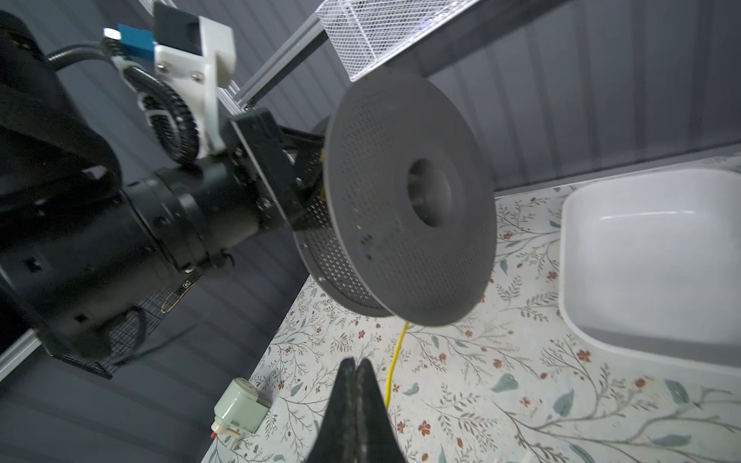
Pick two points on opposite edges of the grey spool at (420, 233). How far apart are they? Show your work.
Real size ≈ 18.5 cm
Edge pixels: (374, 74), (447, 323)
Size in pixels = √((447 − 374)² + (323 − 74)²) = 259 px
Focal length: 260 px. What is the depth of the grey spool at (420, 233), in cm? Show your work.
Depth = focal length × real size / size in pixels = 260 × 18.5 / 259 = 18.6 cm
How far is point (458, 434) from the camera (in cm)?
32.8
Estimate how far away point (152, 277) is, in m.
0.134
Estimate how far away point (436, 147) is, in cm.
22.7
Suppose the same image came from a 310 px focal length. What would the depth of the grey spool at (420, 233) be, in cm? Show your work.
Depth = focal length × real size / size in pixels = 310 × 18.5 / 259 = 22.1 cm
